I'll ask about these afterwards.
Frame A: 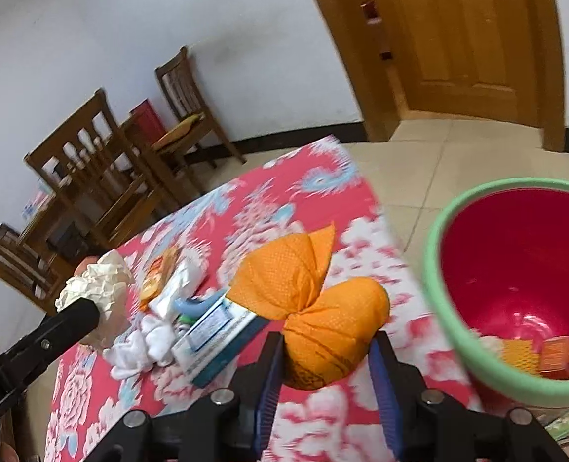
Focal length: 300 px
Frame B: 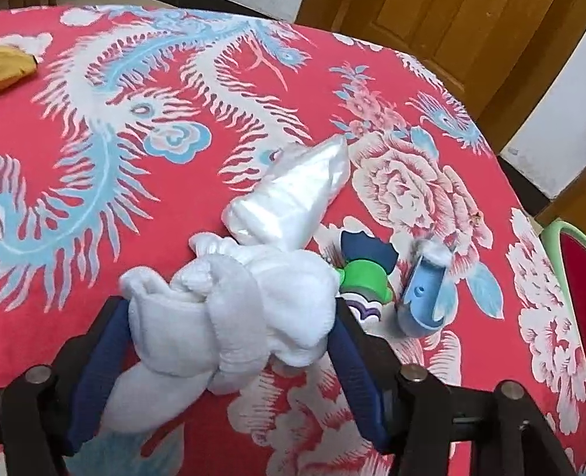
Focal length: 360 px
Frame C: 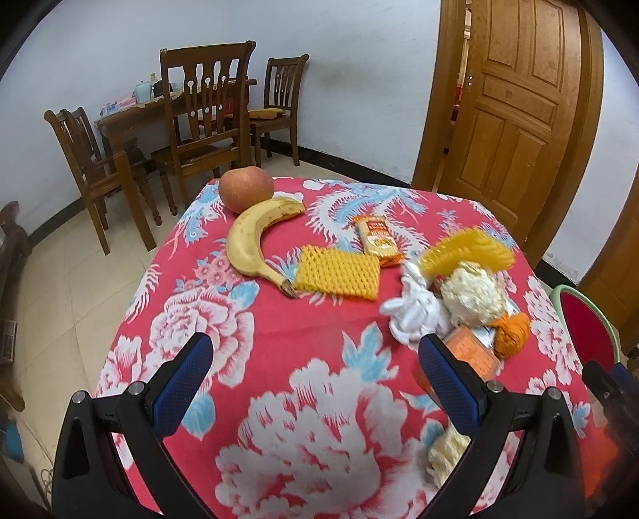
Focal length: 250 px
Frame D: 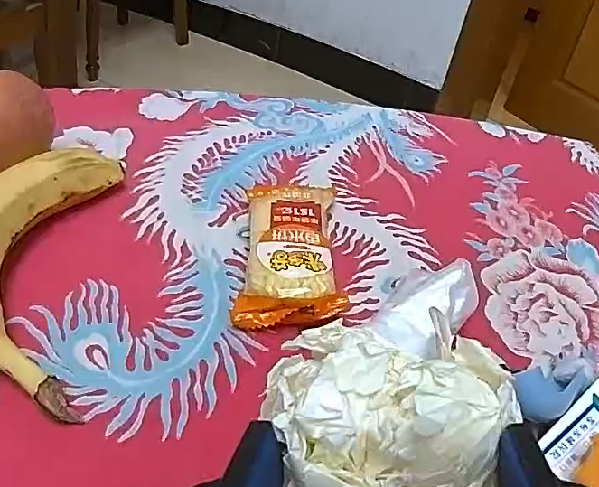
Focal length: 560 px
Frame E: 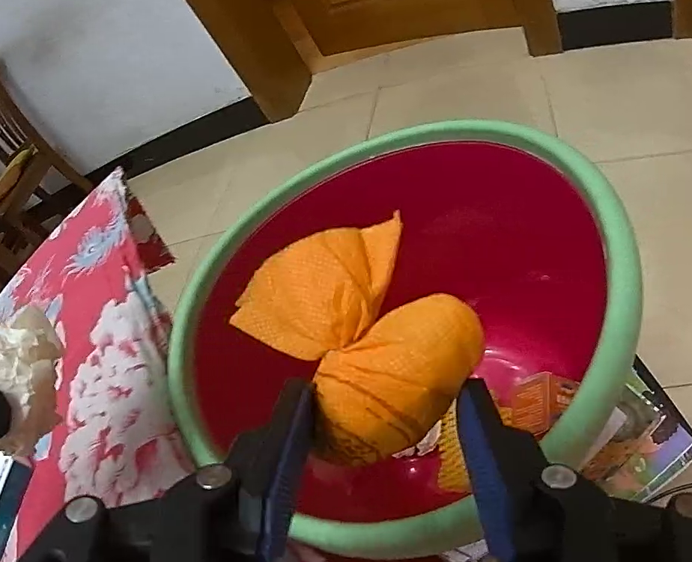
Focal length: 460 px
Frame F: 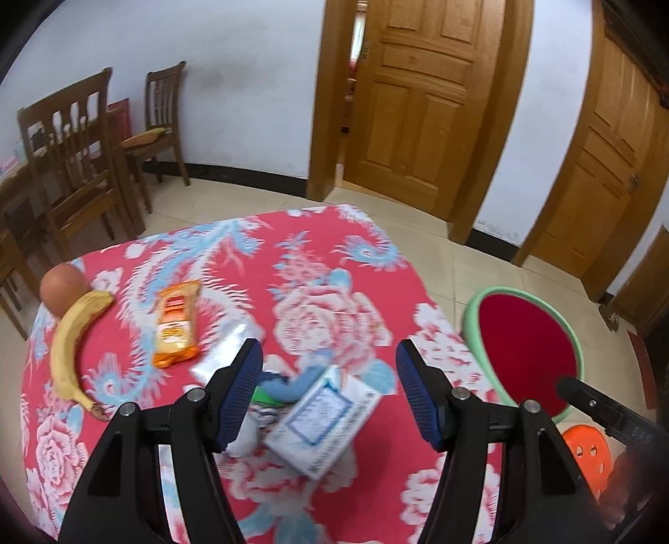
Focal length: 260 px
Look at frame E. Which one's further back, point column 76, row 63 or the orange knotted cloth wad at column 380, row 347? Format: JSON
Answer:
{"result": "point column 76, row 63"}
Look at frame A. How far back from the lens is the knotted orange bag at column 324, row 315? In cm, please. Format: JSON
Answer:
{"result_cm": 10.5}
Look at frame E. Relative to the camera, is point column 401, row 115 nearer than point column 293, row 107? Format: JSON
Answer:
{"result": true}
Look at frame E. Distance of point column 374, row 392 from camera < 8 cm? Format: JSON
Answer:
{"result": false}
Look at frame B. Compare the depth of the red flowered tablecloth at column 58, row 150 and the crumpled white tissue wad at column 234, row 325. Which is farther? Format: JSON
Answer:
{"result": "red flowered tablecloth"}
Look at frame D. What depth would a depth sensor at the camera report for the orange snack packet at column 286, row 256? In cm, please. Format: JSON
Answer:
{"result_cm": 25.5}
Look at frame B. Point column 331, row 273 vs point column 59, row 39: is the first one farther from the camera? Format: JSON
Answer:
{"result": false}
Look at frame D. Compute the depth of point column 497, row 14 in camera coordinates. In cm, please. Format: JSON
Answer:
{"result_cm": 128.9}
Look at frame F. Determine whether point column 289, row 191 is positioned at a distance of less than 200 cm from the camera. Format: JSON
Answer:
{"result": true}
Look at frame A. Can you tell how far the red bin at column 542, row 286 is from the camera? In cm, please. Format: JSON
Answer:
{"result_cm": 31.3}
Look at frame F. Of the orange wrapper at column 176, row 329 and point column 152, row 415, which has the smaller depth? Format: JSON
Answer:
{"result": "point column 152, row 415"}
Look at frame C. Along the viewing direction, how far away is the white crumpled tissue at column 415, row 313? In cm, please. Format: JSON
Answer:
{"result_cm": 18.7}
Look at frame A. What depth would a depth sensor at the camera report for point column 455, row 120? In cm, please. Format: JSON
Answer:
{"result_cm": 135.8}
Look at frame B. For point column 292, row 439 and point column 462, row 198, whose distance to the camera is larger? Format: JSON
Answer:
{"result": "point column 462, row 198"}
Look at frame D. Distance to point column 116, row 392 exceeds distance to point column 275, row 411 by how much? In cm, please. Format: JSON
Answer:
{"result_cm": 8.9}
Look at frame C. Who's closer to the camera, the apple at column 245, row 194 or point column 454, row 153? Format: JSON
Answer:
{"result": "apple at column 245, row 194"}
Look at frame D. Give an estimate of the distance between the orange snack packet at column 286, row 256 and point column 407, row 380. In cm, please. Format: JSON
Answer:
{"result_cm": 14.0}
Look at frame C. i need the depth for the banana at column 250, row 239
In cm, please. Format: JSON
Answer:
{"result_cm": 25.7}
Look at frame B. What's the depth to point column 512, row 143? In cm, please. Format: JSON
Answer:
{"result_cm": 123.0}
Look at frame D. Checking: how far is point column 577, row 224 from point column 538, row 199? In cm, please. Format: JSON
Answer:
{"result_cm": 3.3}
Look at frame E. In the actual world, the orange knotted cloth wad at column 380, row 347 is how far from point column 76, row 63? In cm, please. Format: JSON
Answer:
{"result_cm": 183.6}
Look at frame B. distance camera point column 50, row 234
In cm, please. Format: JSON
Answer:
{"result_cm": 12.8}
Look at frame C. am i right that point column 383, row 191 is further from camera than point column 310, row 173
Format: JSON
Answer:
{"result": false}
